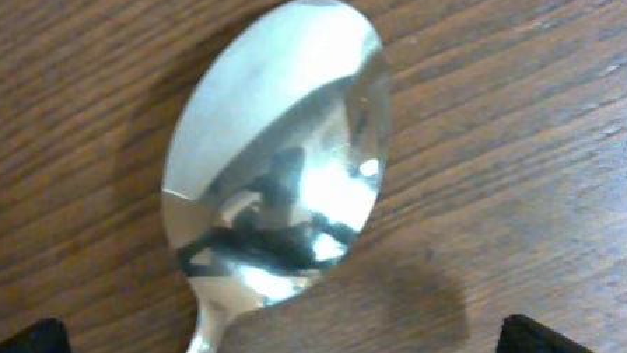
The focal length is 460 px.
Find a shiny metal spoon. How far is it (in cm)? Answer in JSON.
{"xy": [275, 168], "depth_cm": 9.3}
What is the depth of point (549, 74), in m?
0.093
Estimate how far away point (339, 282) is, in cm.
10.5
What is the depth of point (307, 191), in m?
0.094
